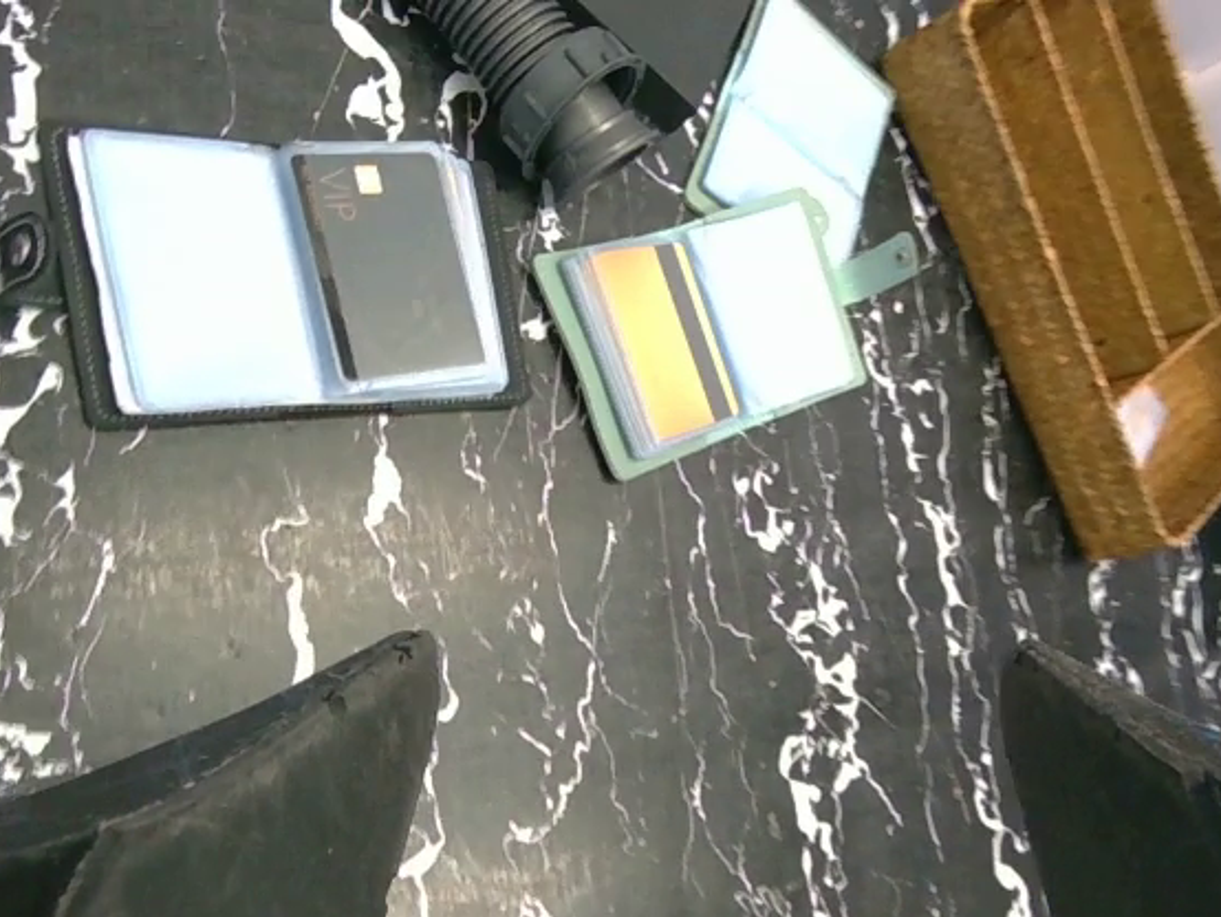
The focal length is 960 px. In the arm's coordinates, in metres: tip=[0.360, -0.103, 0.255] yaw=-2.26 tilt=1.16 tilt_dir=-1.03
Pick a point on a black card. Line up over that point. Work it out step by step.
Black card: at (386, 252)
Spot straight below the gripper: (308, 675)
Offset right in the image ≈ 0.013 m
Offset up in the image ≈ 0.159 m
Image right, in the arm's axes = (cos(yaw), sin(yaw)) = (cos(-2.26), sin(-2.26)) = (-0.636, -0.772)
Image up, in the arm's axes = (-sin(yaw), cos(yaw)) = (0.772, -0.636)
Move = offset right × image right + offset up × image up = 0.013 × (-0.636, -0.772) + 0.159 × (0.772, -0.636) = (0.114, -0.111) m
Target = tip + move = (0.360, -0.103) + (0.114, -0.111) = (0.474, -0.214) m
Distance to move = √(0.114² + (-0.111)²) = 0.159 m
Lined up already (within 0.02 m)? 0.159 ≥ 0.02, so no
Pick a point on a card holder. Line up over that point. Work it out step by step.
Card holder: at (49, 263)
Spot straight below the gripper: (308, 675)
Offset right in the image ≈ -0.090 m
Offset up in the image ≈ 0.132 m
Image right, in the arm's axes = (cos(yaw), sin(yaw)) = (cos(-2.26), sin(-2.26)) = (-0.636, -0.772)
Image up, in the arm's axes = (-sin(yaw), cos(yaw)) = (0.772, -0.636)
Move = offset right × image right + offset up × image up = -0.090 × (-0.636, -0.772) + 0.132 × (0.772, -0.636) = (0.159, -0.014) m
Target = tip + move = (0.360, -0.103) + (0.159, -0.014) = (0.519, -0.117) m
Distance to move = √(0.159² + (-0.014)²) = 0.160 m
Lined up already (within 0.02 m)? 0.160 ≥ 0.02, so no
